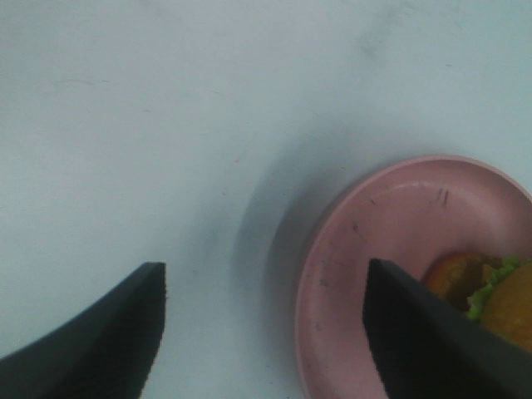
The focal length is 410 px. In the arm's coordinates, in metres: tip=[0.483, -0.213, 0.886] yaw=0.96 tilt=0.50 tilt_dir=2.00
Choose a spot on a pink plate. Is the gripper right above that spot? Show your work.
Pink plate: at (391, 224)
Spot straight below the gripper: (202, 250)
Gap right in the image ≈ 0.122 m
Gap up in the image ≈ 0.014 m
Image right, in the arm's axes = (cos(yaw), sin(yaw)) = (cos(0.96), sin(0.96)) = (0.574, 0.819)
Image up, in the arm's axes = (-sin(yaw), cos(yaw)) = (-0.819, 0.574)
Move = gap right × image right + gap up × image up = 0.122 × (0.574, 0.819) + 0.014 × (-0.819, 0.574) = (0.059, 0.108) m
Goal = tip + move = (0.483, -0.213) + (0.059, 0.108) = (0.542, -0.105) m
Length of the move = √(0.059² + 0.108²) = 0.123 m
Lined up (within 0.02 m)? 0.123 ≥ 0.02, so no
